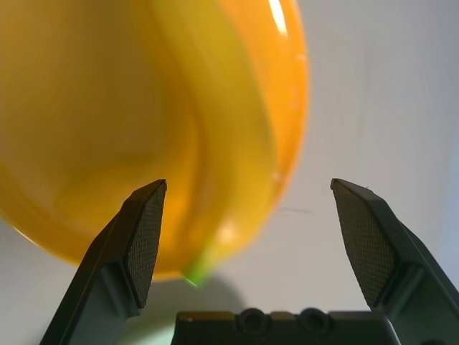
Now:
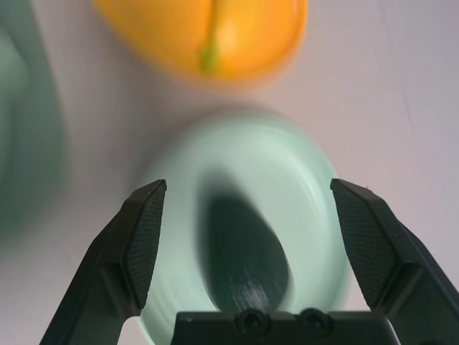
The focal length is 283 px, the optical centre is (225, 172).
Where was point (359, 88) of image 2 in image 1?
[321, 229]
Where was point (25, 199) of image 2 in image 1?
out of view
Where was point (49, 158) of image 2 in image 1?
out of view
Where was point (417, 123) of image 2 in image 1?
hidden
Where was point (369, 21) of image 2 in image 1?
[354, 149]
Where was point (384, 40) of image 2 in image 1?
[360, 173]
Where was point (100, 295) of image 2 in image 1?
on the gripper
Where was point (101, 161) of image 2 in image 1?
out of view
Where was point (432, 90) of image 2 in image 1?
hidden
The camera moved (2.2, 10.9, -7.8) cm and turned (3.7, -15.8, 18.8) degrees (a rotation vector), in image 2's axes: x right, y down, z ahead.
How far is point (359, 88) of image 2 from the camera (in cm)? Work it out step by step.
In image 1: (321, 229)
Lens distortion: small
Corrected for the turn = (321, 229) rotated by (-3.7, 15.8, -18.8) degrees = (440, 204)
Disparity in y = 204 − 88 = 116 px
Pixels from centre = 204 − 172 = 32 px
Depth = (focal length × move down − pixels from centre × move ahead) / disparity = (283 × 10.9 − 32 × (-7.8)) / 116 = (3084.7 − (-249.6)) / 116 = 3334.3 / 116 = 28.7 cm
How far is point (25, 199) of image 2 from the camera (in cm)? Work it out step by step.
In image 1: out of view, so can't triangulate
Estimated depth ≈ 16.1 cm
